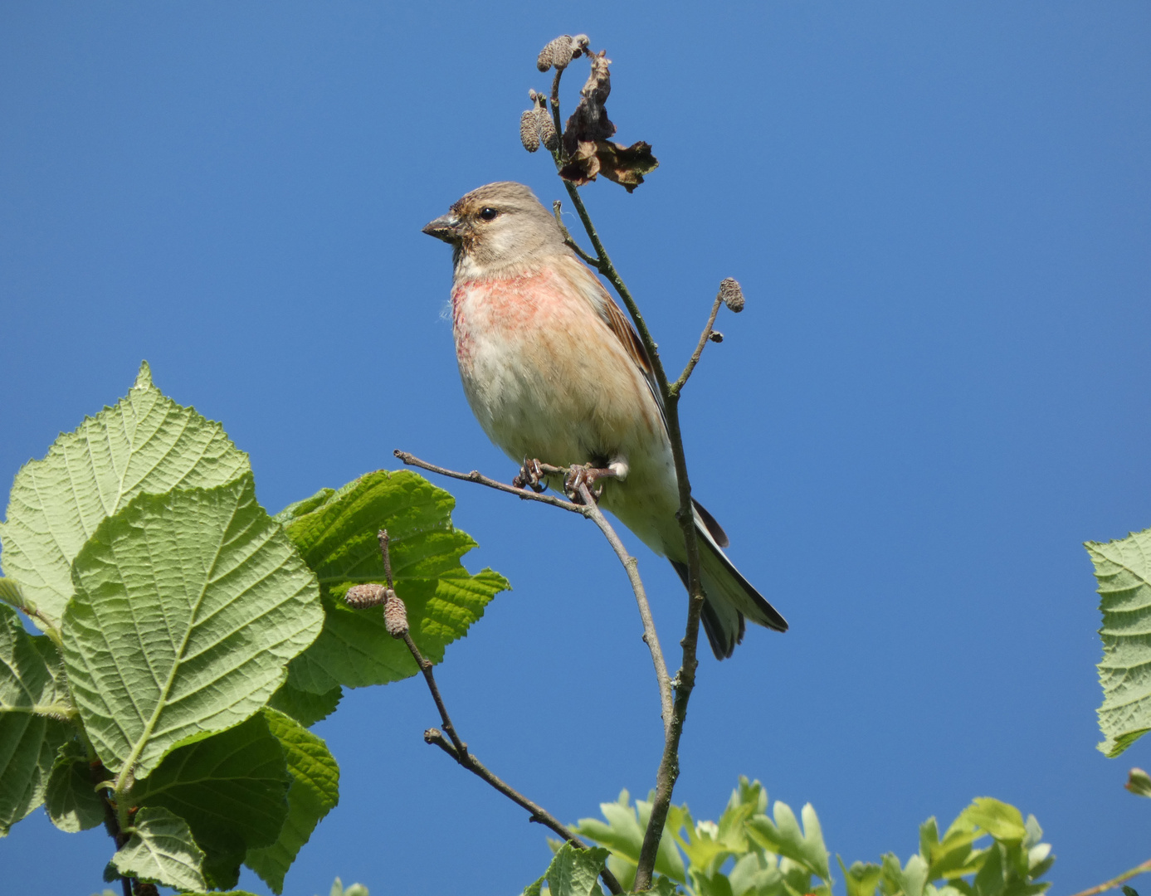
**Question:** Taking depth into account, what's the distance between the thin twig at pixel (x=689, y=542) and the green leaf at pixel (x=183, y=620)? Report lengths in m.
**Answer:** approx. 0.14 m

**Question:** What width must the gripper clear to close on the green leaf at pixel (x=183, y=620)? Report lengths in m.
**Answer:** approx. 0.05 m

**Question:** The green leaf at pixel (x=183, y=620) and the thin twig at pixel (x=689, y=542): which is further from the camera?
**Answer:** the thin twig

